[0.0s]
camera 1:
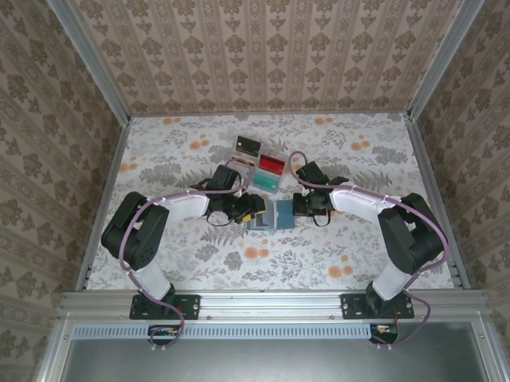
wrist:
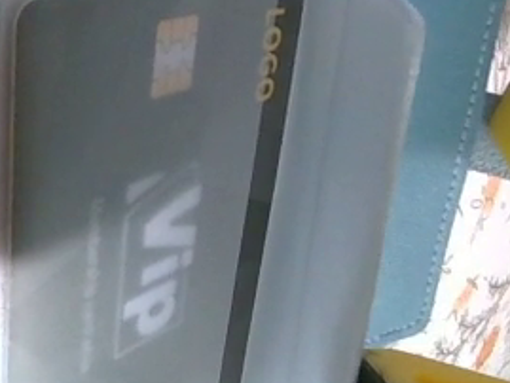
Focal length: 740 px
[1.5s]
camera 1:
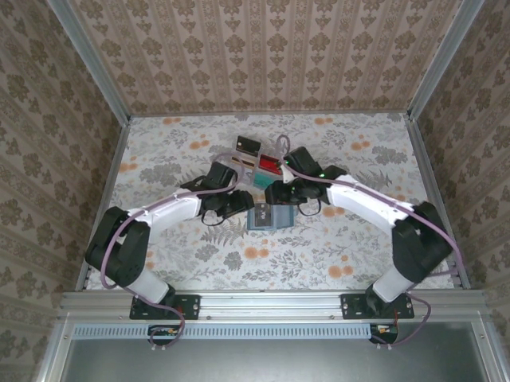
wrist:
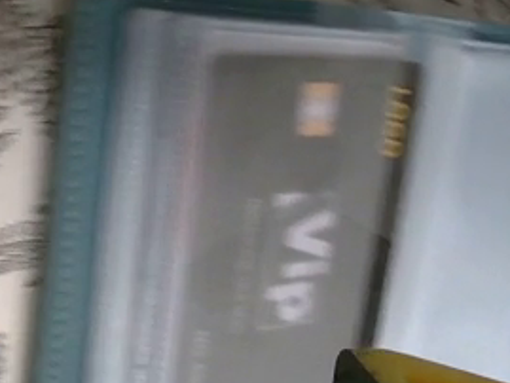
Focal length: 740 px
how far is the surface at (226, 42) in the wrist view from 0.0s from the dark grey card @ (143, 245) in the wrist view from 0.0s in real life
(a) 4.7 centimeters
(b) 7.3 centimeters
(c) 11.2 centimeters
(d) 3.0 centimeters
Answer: d
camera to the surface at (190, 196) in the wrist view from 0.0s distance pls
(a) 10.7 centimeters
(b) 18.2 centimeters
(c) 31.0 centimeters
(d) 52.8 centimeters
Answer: a
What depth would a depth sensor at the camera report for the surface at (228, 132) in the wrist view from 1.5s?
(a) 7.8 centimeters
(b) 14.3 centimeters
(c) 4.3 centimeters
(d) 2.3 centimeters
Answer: b
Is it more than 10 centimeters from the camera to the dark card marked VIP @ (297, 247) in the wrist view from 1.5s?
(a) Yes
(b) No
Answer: a
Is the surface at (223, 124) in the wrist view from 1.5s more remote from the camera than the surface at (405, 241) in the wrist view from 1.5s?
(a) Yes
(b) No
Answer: b
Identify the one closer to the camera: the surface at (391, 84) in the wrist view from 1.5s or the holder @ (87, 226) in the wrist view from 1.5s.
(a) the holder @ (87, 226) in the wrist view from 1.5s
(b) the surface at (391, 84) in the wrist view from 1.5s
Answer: a
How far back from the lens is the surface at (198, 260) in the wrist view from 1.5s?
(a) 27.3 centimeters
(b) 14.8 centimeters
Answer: b
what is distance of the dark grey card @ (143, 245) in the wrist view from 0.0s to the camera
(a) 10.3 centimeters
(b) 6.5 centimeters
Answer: a
